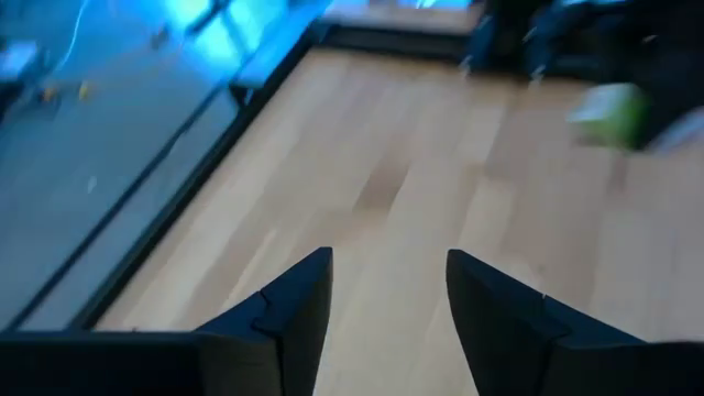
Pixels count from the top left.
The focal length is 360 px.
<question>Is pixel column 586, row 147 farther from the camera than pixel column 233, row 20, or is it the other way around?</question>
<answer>That would be pixel column 233, row 20.</answer>
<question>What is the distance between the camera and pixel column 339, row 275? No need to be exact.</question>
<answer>About 0.42 m.</answer>
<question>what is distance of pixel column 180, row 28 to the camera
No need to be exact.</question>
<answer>Pixel column 180, row 28 sits about 2.68 m away.</answer>
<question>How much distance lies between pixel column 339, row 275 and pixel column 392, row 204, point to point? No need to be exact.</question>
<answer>Roughly 0.12 m.</answer>
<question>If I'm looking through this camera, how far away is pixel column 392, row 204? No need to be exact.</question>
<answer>Around 0.46 m.</answer>
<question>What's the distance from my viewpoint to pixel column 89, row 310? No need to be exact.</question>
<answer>That's 0.45 m.</answer>
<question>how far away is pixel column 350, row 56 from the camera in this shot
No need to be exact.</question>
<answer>Looks like 0.66 m.</answer>
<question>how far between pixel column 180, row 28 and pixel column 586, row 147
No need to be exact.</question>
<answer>Close to 3.02 m.</answer>
